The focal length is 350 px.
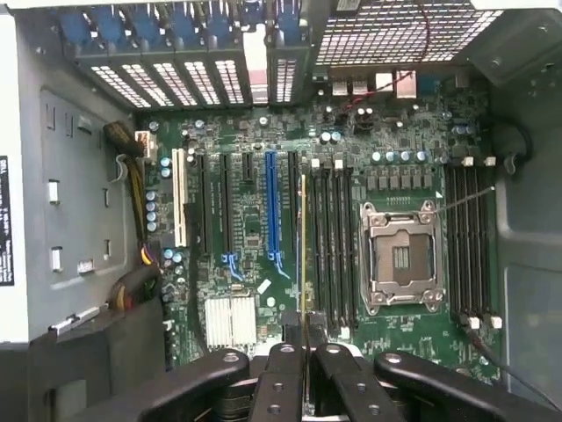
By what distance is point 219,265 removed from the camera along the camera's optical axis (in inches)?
12.48

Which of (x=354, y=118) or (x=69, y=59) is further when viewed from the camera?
(x=354, y=118)

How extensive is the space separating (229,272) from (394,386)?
235 mm

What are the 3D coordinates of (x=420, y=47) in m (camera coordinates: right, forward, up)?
(0.103, 0.252, 0.124)

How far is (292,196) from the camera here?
310 millimetres

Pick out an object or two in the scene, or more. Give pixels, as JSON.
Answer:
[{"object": "ram", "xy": [303, 262]}]

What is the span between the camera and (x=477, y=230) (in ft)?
1.045

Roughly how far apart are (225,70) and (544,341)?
320mm

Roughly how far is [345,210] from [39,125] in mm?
236

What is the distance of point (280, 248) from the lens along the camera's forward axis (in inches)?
12.50

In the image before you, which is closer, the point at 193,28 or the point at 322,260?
the point at 193,28

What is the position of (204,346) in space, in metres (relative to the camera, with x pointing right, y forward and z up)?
(-0.069, 0.313, -0.119)

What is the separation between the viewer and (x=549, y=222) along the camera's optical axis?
264mm

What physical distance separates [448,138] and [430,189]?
0.167ft

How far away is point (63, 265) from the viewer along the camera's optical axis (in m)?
0.202

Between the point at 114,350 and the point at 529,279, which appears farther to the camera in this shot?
the point at 529,279

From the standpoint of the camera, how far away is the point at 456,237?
318 millimetres

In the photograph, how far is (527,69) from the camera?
0.244 meters
